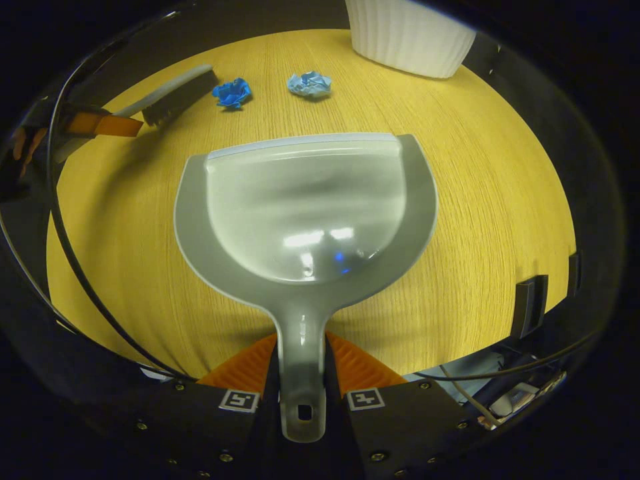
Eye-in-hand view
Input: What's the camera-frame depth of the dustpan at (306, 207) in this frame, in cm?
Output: 17.1
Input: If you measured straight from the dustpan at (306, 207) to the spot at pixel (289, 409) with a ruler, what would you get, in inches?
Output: 6.2
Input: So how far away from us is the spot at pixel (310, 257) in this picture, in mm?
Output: 165
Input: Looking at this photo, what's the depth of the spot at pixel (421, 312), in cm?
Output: 15.8
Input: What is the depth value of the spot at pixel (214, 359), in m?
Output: 0.157
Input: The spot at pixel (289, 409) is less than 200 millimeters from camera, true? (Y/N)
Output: Y.
